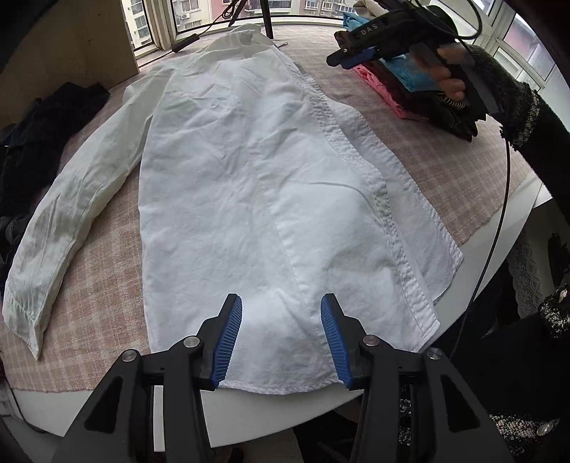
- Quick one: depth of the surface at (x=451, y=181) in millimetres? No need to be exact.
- 245 millimetres
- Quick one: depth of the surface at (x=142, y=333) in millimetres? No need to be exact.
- 163 millimetres
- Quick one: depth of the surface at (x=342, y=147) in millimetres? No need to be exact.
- 204 millimetres
